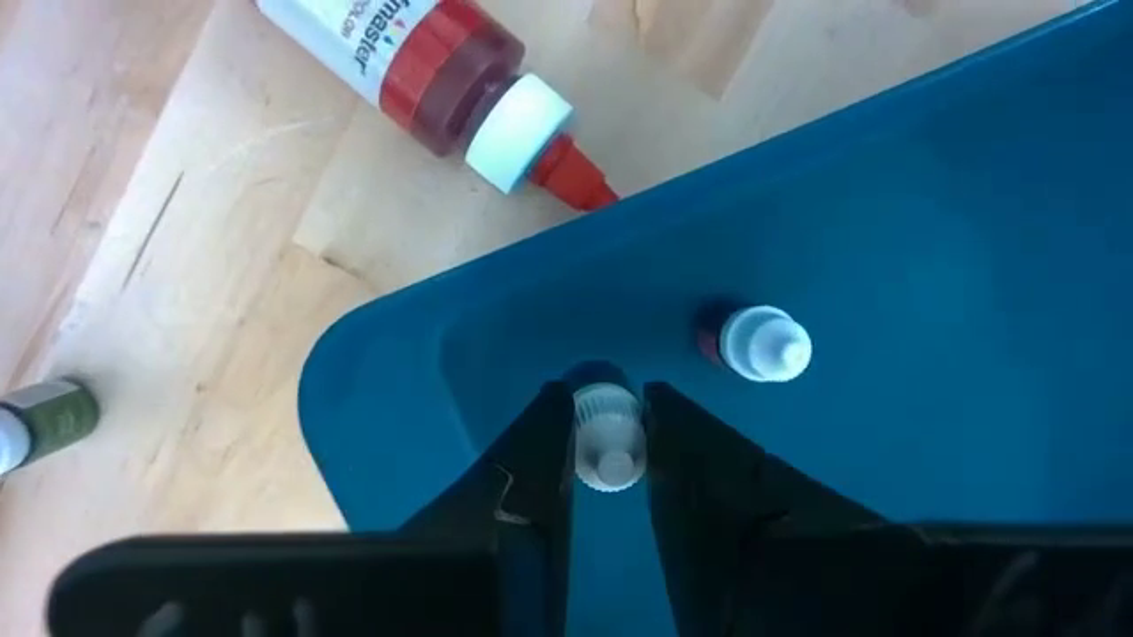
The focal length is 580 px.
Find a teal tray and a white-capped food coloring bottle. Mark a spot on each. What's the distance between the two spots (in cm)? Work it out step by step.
Teal tray: at (992, 285), depth ~ 16.8 cm
White-capped food coloring bottle: at (606, 430), depth ~ 9.8 cm
Offset in the image plane ~ 12.2 cm
Depth offset = 16.8 - 9.8 = 7.0 cm
Distance = sqrt(offset in the image plane**2 + depth offset**2) = sqrt(12.2**2 + 7.0**2) = 14.1 cm
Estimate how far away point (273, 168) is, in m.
0.16
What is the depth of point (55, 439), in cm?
15.0
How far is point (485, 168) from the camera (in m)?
0.14
